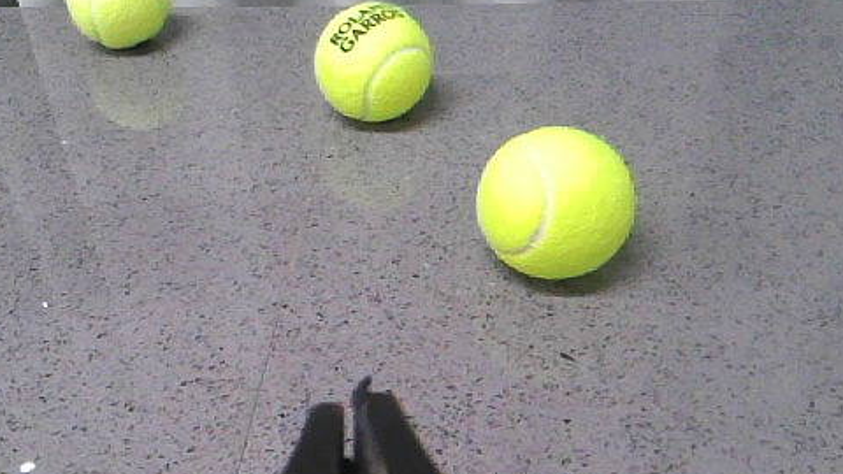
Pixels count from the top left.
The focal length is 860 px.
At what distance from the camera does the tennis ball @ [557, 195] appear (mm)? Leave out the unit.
350
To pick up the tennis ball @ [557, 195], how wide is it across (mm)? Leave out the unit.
65
